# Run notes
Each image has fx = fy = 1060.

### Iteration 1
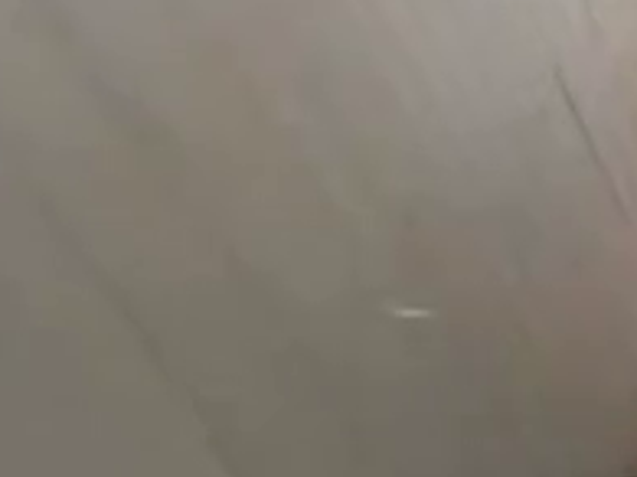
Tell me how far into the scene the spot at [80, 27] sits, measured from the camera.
8.1 centimetres
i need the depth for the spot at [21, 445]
8.7 centimetres
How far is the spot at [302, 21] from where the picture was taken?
8.2 centimetres

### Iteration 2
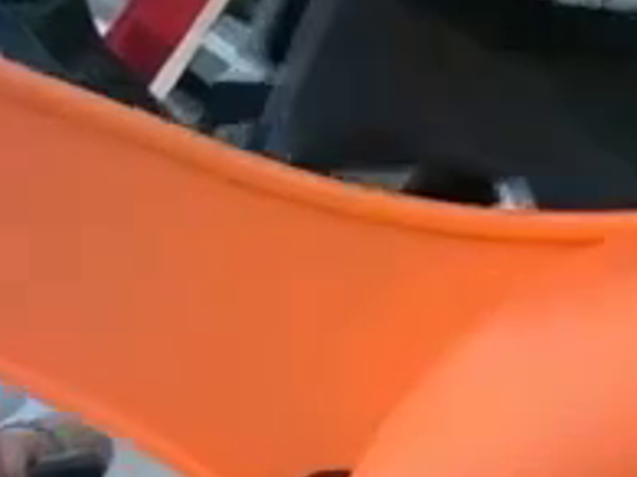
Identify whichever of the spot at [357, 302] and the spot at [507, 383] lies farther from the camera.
The spot at [357, 302]
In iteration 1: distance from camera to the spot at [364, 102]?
8.4 centimetres

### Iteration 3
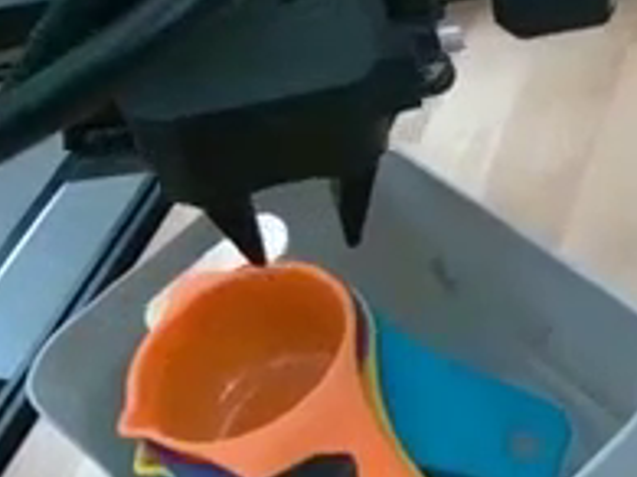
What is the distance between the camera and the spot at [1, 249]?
260.3 centimetres
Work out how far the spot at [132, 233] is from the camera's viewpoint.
56.9 centimetres
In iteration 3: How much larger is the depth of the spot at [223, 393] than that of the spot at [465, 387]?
5.7 centimetres

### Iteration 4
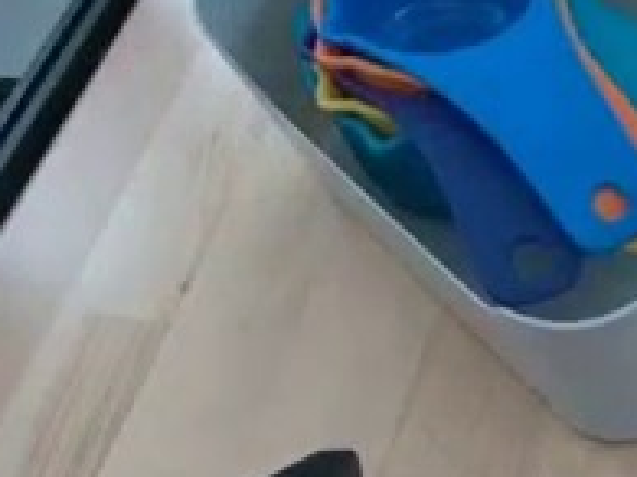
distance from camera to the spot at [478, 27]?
34.5 centimetres
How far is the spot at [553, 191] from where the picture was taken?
27.8 centimetres
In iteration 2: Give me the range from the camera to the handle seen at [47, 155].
11.8 centimetres
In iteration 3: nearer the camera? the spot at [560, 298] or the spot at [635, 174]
The spot at [560, 298]
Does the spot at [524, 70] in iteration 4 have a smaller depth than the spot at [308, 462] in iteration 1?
No
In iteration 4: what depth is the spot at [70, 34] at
50.5 centimetres
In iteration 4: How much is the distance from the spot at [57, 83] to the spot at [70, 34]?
3.3 centimetres
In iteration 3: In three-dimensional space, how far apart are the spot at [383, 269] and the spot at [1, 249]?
230.4 centimetres
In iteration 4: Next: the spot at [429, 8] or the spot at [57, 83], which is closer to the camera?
The spot at [429, 8]
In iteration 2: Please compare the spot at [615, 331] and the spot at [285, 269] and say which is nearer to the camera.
The spot at [615, 331]
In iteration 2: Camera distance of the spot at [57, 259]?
11.8 centimetres
